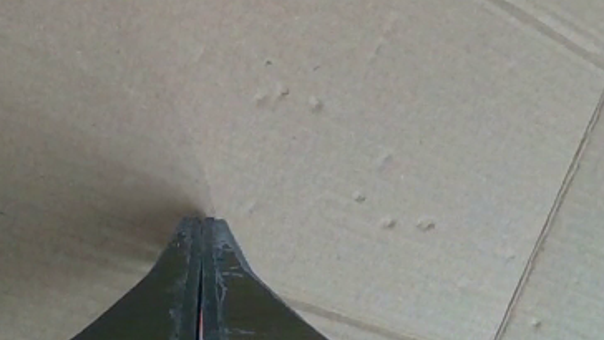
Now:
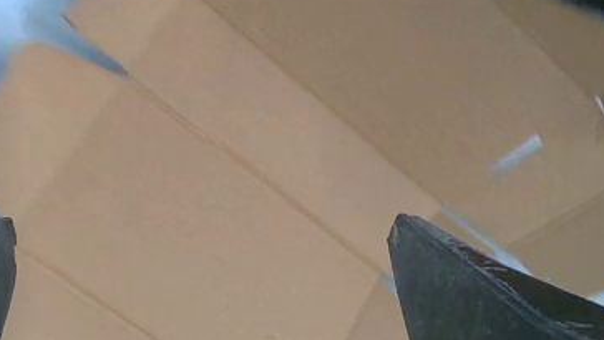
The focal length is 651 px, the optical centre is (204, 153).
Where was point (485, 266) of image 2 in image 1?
on the gripper
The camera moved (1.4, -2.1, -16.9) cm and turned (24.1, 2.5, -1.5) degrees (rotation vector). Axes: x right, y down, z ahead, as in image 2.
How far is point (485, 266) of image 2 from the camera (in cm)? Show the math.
Same point in image 1: it moves with the camera, so can't triangulate
Depth ≈ 11.2 cm
